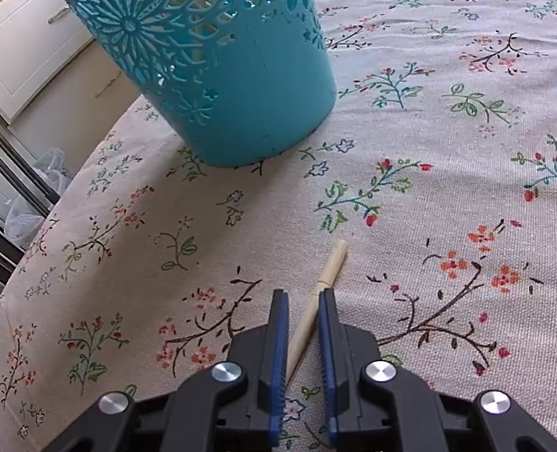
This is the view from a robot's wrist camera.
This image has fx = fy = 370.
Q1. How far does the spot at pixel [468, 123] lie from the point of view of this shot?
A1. The depth is 6.0in.

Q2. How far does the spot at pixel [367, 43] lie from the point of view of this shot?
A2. The depth is 9.1in.

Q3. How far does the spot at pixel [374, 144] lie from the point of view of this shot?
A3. The depth is 6.7in.

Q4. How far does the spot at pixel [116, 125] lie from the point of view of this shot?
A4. The depth is 12.2in.

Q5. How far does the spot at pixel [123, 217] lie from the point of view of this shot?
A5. The depth is 8.5in.

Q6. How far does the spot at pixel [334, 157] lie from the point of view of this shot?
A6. The depth is 6.9in.

